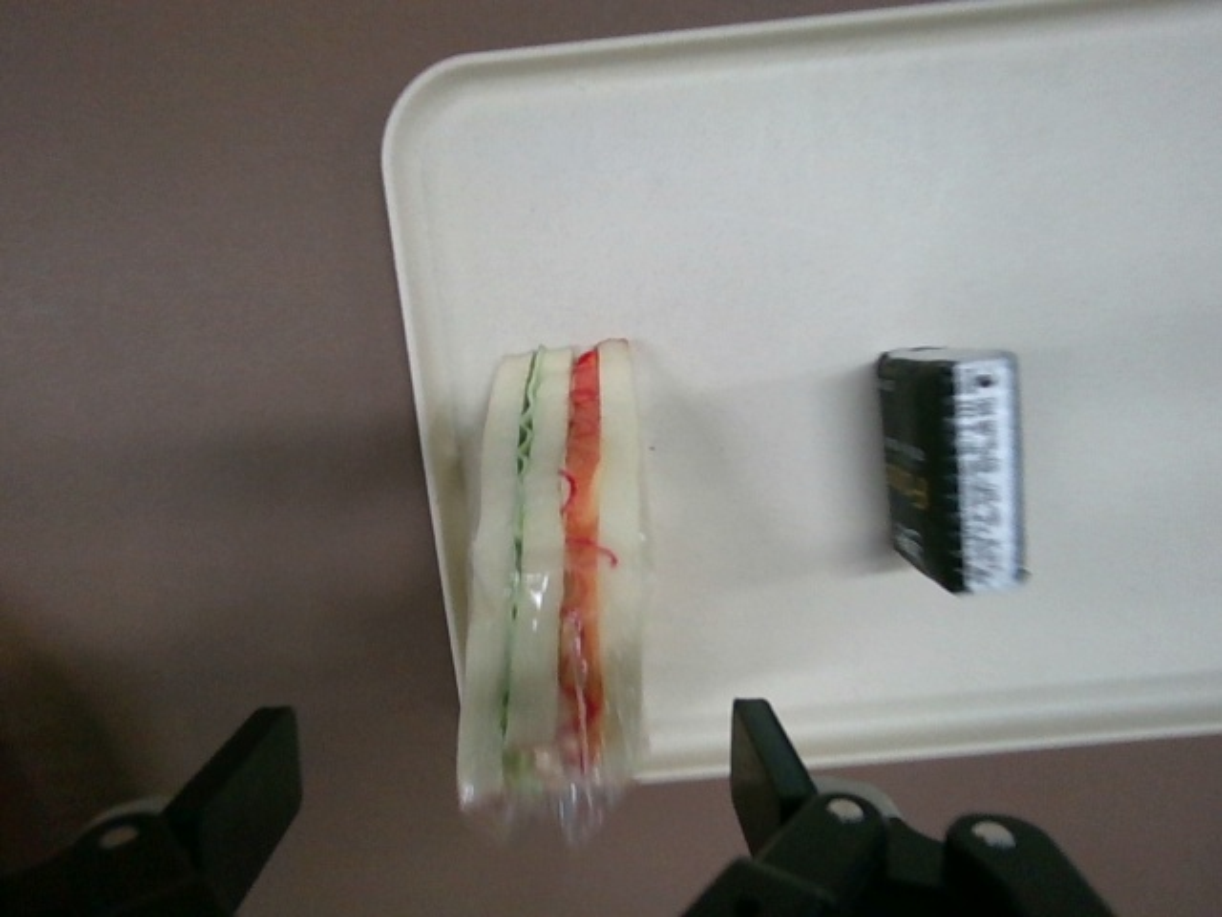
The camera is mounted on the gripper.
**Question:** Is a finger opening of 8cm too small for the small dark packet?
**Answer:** no

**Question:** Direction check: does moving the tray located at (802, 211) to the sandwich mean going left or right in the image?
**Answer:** left

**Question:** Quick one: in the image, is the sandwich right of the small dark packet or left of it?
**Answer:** left

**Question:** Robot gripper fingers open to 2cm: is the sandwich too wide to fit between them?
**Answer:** yes

